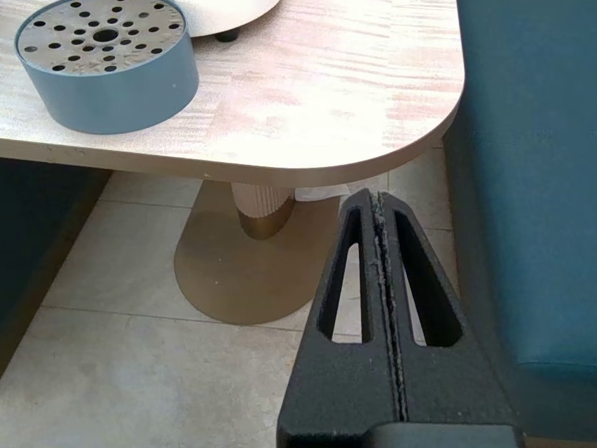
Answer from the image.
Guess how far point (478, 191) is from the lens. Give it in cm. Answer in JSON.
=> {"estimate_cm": 72.7}
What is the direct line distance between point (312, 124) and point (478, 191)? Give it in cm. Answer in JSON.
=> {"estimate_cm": 47.9}
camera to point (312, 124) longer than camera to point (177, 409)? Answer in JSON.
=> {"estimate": false}
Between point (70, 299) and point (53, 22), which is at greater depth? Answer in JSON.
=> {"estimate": "point (70, 299)"}
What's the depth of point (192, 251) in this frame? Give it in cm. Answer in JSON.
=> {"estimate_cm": 117.3}
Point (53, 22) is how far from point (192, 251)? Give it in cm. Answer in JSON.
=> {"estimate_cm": 86.5}
